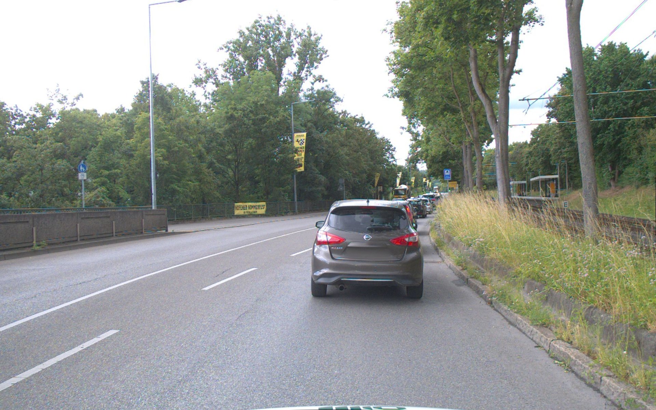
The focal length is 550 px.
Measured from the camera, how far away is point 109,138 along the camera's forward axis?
109 feet

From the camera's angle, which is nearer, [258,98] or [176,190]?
[176,190]

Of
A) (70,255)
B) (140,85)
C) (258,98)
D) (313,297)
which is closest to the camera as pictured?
(313,297)

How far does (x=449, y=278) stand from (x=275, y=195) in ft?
130

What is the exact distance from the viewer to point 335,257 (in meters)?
8.20

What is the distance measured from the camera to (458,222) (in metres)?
17.1

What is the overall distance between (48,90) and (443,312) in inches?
1333

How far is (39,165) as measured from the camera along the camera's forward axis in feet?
90.5

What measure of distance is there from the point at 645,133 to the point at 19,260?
149 feet

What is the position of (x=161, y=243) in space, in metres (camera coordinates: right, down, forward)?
(-6.01, 1.38, 19.29)

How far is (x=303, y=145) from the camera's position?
5350 centimetres

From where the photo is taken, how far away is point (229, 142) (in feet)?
163

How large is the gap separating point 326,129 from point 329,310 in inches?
2593

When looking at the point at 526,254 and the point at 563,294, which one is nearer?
the point at 563,294

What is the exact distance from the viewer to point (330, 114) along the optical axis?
2812 inches

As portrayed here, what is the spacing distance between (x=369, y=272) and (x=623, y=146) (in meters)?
44.5

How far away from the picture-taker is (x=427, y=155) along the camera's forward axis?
196 ft

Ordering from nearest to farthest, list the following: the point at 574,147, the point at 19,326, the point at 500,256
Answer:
the point at 19,326, the point at 500,256, the point at 574,147

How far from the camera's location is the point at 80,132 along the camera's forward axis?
35.1 m

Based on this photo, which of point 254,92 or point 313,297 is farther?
point 254,92

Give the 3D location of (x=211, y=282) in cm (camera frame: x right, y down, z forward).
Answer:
(-225, 142, 1017)

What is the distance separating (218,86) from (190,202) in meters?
34.6

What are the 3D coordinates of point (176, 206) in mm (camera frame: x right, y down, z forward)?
(-10278, 302, 36100)
